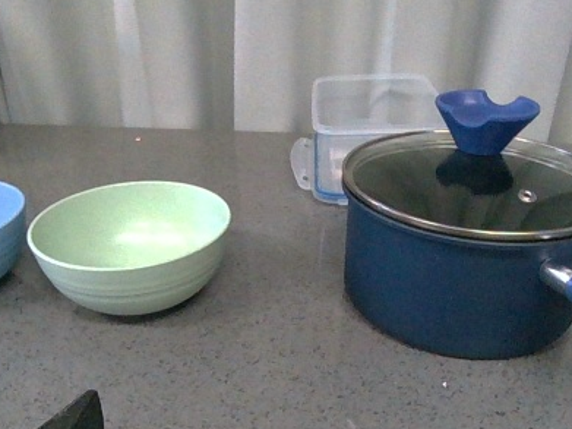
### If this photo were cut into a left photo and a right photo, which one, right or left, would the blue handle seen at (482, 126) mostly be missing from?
left

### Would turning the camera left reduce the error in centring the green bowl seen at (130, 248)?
yes

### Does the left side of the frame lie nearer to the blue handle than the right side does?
no

